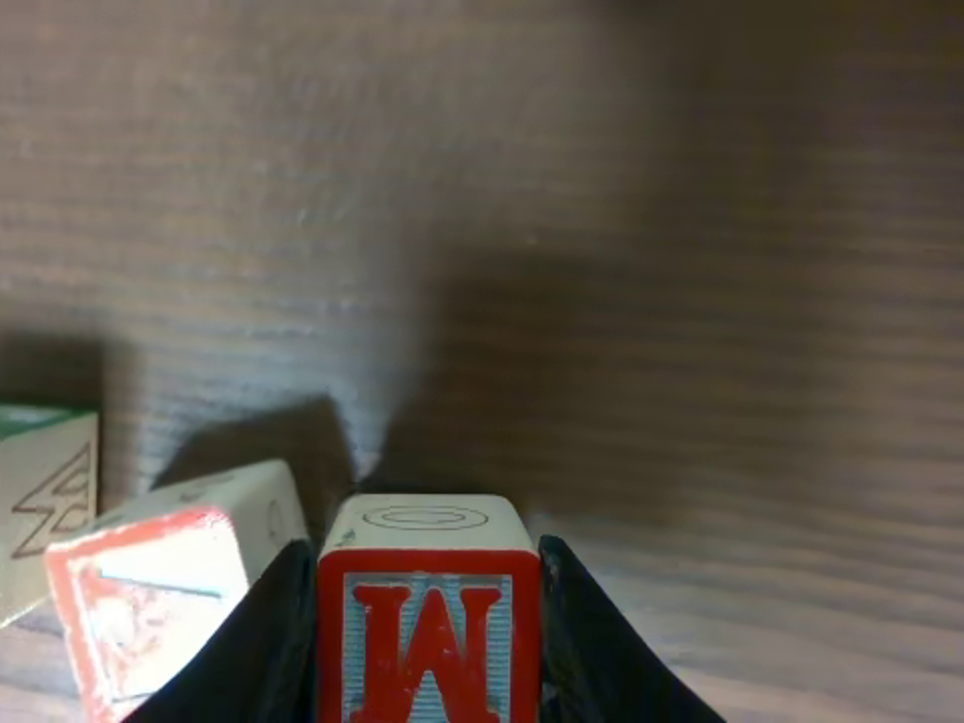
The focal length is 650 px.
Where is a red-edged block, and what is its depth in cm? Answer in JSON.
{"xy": [428, 561], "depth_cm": 7.9}
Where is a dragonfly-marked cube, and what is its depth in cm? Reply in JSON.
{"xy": [155, 571], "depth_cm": 9.5}
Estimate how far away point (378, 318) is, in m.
0.119
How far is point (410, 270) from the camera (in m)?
0.118
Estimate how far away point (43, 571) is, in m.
0.109
